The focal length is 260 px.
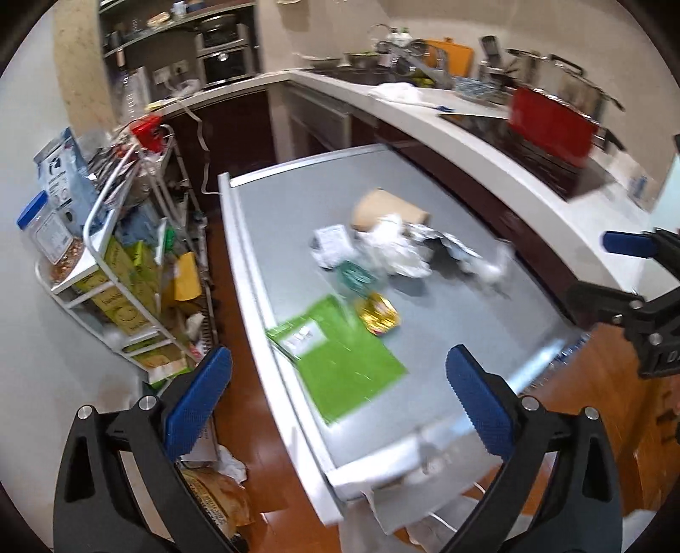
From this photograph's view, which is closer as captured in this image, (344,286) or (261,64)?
(344,286)

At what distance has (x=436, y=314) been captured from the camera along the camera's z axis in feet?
0.931

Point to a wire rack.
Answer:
(119, 277)

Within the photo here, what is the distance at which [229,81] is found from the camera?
0.888m

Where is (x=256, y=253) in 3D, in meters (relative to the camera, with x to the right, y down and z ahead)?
(-0.114, -0.034, 0.353)

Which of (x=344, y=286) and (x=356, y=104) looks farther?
(x=356, y=104)

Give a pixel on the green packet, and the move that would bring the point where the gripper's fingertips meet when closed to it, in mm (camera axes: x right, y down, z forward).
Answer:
(353,383), offset (15, 65, 102)

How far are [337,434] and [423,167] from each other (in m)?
0.481

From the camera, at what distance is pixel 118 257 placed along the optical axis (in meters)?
0.404

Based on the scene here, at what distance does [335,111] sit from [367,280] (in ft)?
2.143

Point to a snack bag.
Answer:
(217, 506)

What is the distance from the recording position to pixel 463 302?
0.293 meters

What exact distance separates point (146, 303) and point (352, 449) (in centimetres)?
55.3

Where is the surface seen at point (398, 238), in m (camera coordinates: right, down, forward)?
(0.068, -0.044, 0.282)

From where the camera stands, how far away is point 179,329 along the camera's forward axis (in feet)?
2.363

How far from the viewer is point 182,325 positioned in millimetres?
752

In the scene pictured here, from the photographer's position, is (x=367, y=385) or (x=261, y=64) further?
(x=261, y=64)

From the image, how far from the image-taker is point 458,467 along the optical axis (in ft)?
0.577

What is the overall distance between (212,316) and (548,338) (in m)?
1.108

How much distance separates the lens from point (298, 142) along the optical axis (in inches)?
52.04
